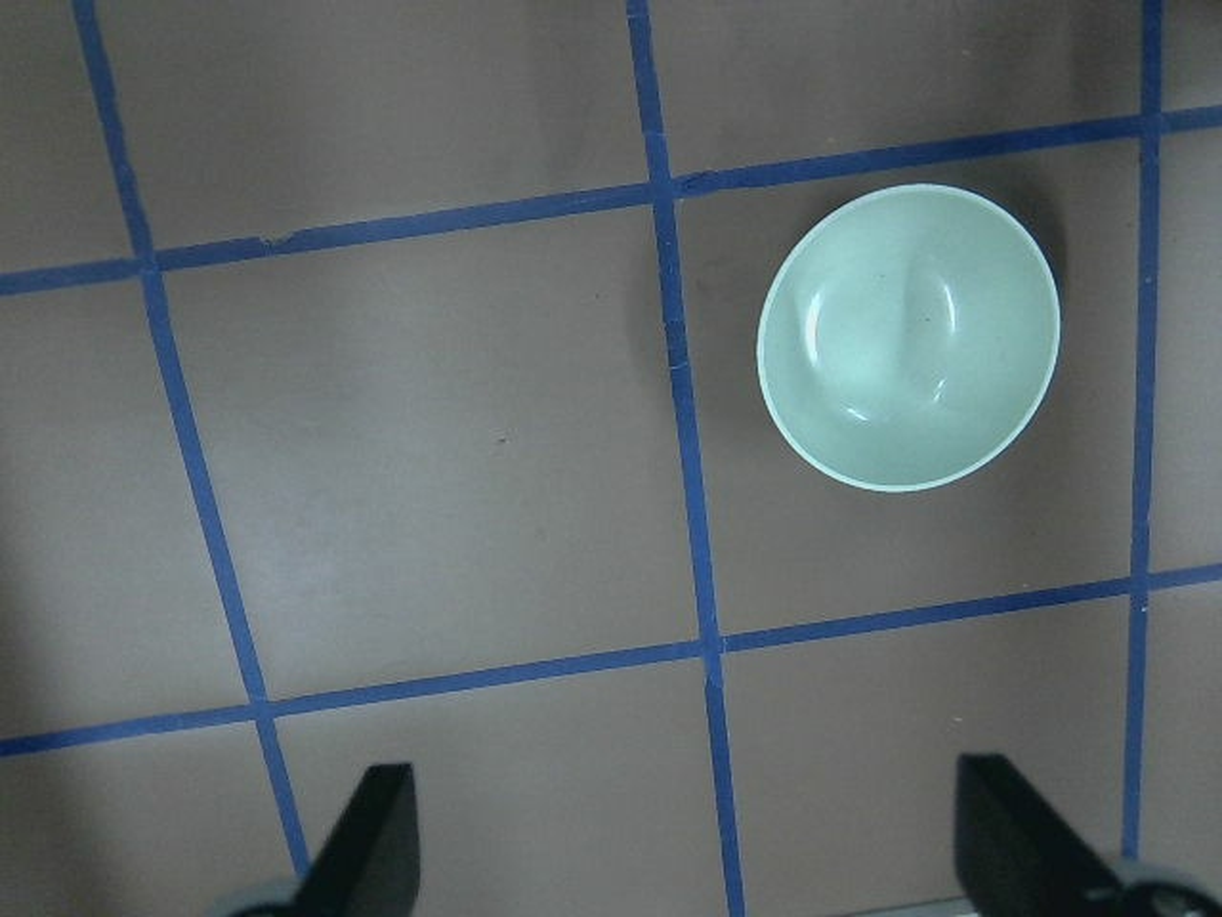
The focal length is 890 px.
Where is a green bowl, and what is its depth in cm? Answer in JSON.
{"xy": [909, 323], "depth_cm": 43.8}
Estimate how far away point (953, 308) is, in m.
0.43
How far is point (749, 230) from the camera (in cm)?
42.8
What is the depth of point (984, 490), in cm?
46.8
